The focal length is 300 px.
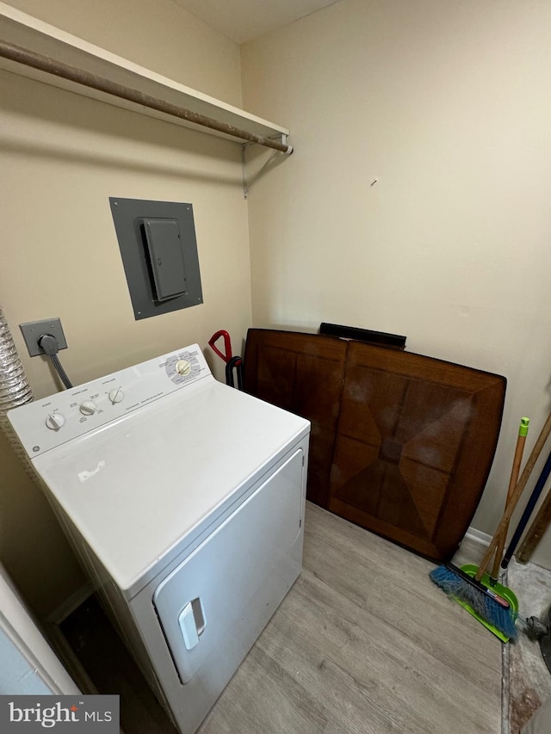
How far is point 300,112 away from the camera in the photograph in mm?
1463

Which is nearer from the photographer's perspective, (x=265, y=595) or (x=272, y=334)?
(x=265, y=595)

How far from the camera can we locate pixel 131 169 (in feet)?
4.07

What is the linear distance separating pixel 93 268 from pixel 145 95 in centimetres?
62

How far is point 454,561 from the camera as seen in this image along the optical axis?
1.58 metres

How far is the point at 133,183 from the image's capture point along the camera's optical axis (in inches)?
49.5

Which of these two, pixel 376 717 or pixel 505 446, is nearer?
pixel 376 717

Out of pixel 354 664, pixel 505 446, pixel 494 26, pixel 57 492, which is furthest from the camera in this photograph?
pixel 505 446

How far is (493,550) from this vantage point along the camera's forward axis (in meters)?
1.35

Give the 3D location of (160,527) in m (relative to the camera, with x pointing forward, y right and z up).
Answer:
(0.75, -0.29, -0.40)

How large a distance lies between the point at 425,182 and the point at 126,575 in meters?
1.68

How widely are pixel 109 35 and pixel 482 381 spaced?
192 centimetres

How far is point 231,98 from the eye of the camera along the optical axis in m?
1.54

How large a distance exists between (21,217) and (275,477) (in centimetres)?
121

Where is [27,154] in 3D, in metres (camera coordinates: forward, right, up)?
(0.98, -0.81, 0.69)

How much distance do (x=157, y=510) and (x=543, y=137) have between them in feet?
5.67

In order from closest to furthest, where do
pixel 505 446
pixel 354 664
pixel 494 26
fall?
1. pixel 494 26
2. pixel 354 664
3. pixel 505 446

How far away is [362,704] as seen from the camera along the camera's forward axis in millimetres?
1111

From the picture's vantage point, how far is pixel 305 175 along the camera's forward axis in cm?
155

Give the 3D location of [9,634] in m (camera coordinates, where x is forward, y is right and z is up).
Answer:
(0.49, -0.44, -0.44)

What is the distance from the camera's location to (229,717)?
42.8 inches

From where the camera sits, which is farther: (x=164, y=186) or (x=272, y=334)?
(x=272, y=334)

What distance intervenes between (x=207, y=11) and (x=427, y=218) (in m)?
1.26
